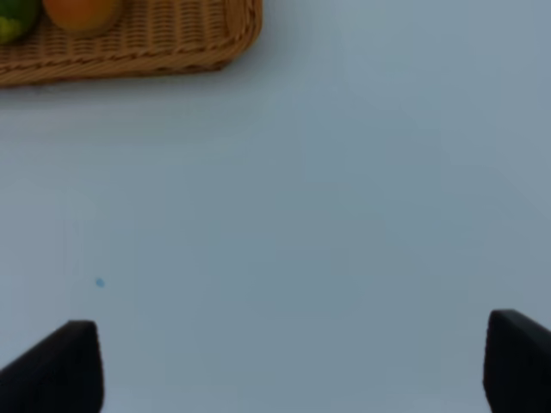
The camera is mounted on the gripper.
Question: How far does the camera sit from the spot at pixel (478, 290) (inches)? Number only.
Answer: 16

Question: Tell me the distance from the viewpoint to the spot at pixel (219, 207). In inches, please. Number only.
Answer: 17

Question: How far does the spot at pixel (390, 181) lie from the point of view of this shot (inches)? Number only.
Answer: 17

